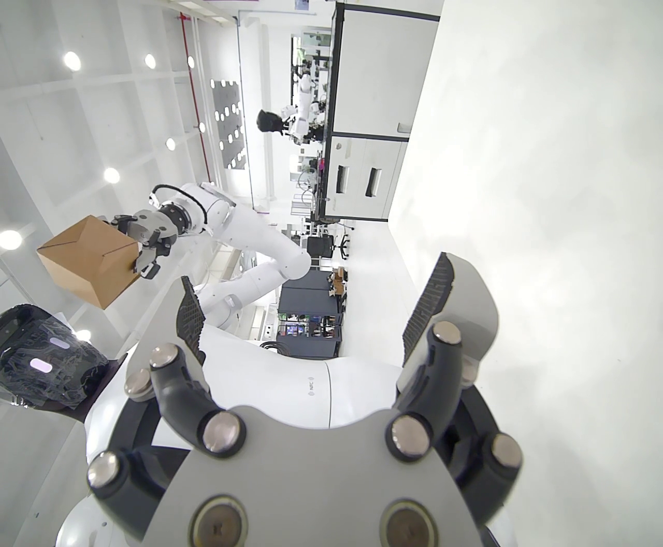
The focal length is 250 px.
**Question:** how much farther is the spot at pixel (176, 153) compared to the spot at pixel (544, 217)
A) 1106 cm
B) 505 cm
**Answer:** B

**Question:** what is distance of the spot at pixel (361, 85) to the camera
A) 134 cm
B) 49 cm
C) 81 cm
**Answer:** C

**Question:** Say which is more distant from the camera: the spot at pixel (383, 245) or the spot at pixel (366, 184).
A) the spot at pixel (366, 184)
B) the spot at pixel (383, 245)
**Answer:** B

**Question:** Find the distance between the spot at pixel (60, 48) and the camera.
A) 139 cm
B) 31 cm
C) 295 cm
D) 65 cm
**Answer:** C

**Question:** Could you estimate how far the spot at pixel (541, 173) is from the camera?
A) 67 cm
B) 27 cm
C) 42 cm
D) 17 cm
**Answer:** B

